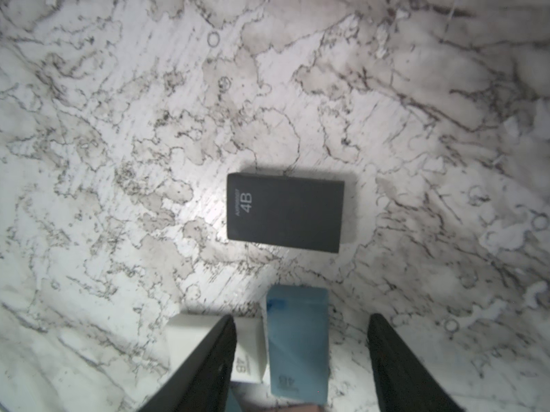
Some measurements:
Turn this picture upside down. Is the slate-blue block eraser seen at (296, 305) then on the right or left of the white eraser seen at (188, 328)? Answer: left
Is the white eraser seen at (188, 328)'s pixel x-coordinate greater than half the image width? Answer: no
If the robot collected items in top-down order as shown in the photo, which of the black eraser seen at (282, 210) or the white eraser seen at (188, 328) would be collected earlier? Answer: the black eraser
